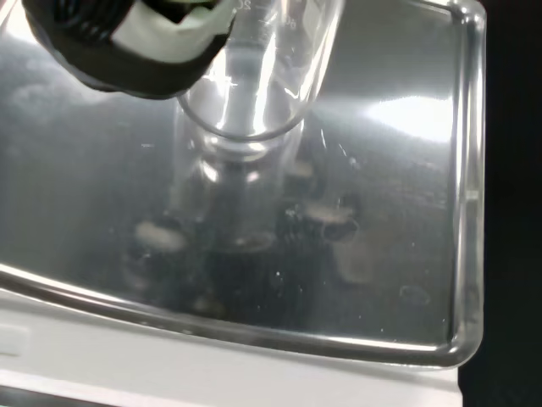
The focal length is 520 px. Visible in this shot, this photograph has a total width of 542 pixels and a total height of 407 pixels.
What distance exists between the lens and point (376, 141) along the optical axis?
0.190 m

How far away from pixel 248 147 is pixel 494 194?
0.095 meters

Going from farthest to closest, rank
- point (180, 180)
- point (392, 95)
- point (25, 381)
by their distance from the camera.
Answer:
point (392, 95), point (180, 180), point (25, 381)

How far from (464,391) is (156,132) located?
134 mm

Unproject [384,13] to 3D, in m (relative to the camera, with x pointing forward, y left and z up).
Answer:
(0.216, -0.046, 0.079)

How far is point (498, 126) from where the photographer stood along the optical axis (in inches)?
8.20

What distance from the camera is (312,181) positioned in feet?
0.589

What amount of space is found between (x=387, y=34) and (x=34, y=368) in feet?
0.576

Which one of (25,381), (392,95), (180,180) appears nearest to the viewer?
(25,381)

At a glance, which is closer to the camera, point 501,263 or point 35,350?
point 35,350

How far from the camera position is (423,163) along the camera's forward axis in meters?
0.188

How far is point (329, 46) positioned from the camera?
205 mm

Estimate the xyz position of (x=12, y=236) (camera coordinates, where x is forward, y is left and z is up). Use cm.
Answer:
(15.9, 7.9, -1.0)

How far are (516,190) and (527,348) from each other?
0.059 metres

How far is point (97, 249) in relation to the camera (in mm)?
160

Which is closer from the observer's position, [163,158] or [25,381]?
[25,381]

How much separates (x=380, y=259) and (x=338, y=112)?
2.31 inches

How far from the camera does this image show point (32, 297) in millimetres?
150

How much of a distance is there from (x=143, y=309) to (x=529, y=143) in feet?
0.530

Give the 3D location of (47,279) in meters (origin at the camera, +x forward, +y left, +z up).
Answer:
(0.154, 0.067, -0.022)

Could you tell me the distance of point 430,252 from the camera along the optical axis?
0.173m

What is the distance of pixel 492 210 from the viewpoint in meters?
0.194

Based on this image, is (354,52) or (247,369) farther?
(354,52)
